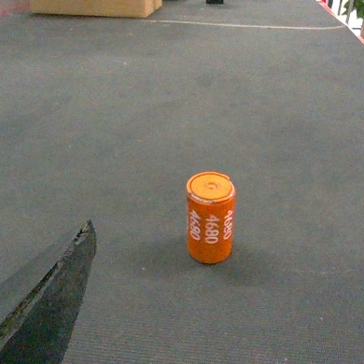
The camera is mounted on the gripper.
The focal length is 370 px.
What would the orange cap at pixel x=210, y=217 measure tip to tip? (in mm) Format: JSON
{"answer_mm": 92}
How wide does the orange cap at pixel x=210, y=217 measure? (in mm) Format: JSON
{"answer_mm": 43}
